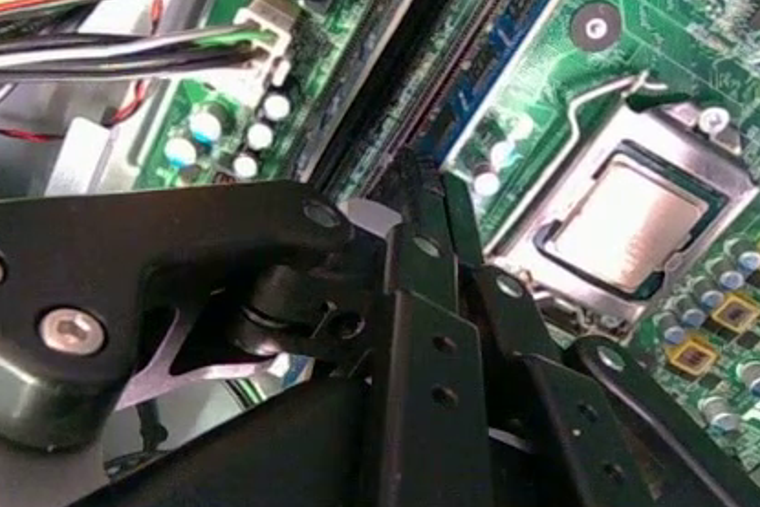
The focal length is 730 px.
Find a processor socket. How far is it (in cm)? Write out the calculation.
Pixel: (618, 220)
Opposite edges: (544, 296), (700, 135)
Apparent size = sqrt((700 - 544)^2 + (296 - 135)^2) = 224 px
Actual size: about 5.8 cm
Depth = focal length * actual size / apparent size = 730 * 5.8 / 224 = 18.9 cm
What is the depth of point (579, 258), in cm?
19.6
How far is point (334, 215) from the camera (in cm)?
12.2
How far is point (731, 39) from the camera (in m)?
0.169
